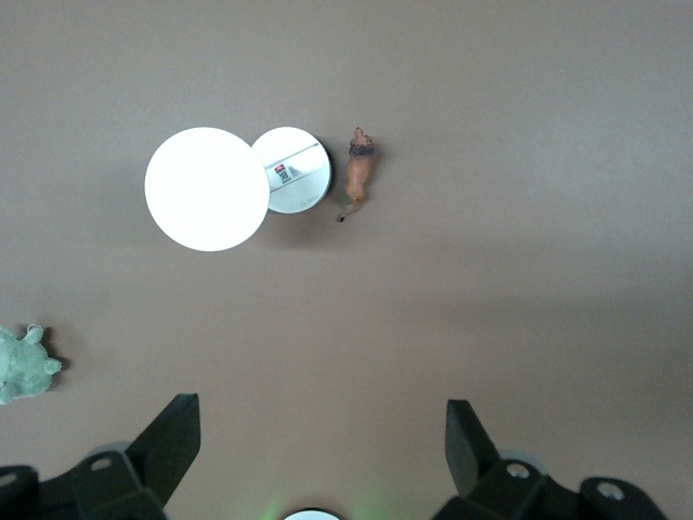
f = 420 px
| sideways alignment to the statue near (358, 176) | 2.2 cm to the right |
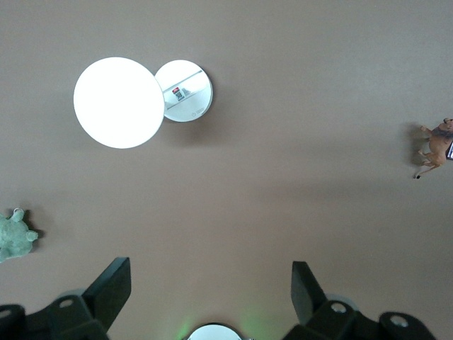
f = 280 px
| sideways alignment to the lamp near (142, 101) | 10.3 cm to the left |
